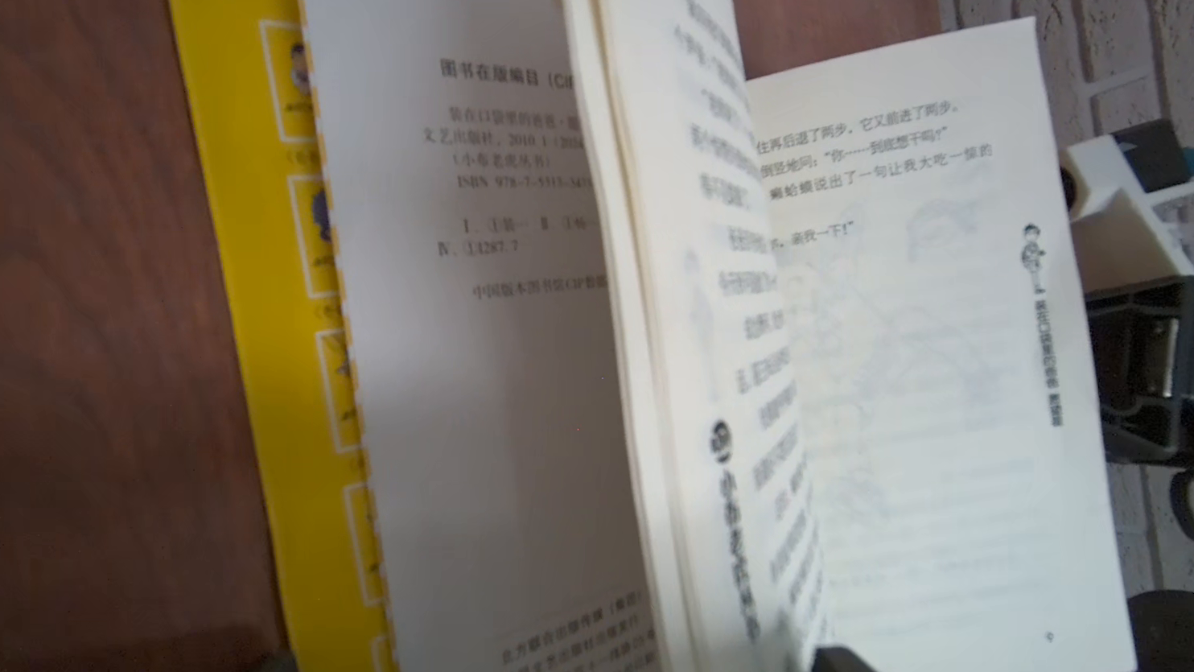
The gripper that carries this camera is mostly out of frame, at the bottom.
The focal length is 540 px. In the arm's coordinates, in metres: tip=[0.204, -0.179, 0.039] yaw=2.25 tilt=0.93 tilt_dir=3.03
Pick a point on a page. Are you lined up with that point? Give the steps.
Page: pixel (905, 137)
Where the gripper would land if it went straight down: (561, 659)
Offset right in the picture ≈ 0.117 m
Offset up in the picture ≈ 0.121 m
Picture right, in the arm's axes = (cos(yaw), sin(yaw)) = (cos(2.25), sin(2.25)) = (-0.628, 0.778)
Picture up, in the arm's axes = (-sin(yaw), cos(yaw)) = (-0.778, -0.628)
Move = offset right · picture right + offset up · picture up = 0.117 · (-0.628, 0.778) + 0.121 · (-0.778, -0.628) = (-0.168, 0.015) m
New position = tip + move = (0.204, -0.179) + (-0.168, 0.015) = (0.036, -0.164) m
Distance to move = √((-0.168)² + 0.015²) = 0.169 m
Lined up (within 0.02 m)? 0.169 ≥ 0.02, so no
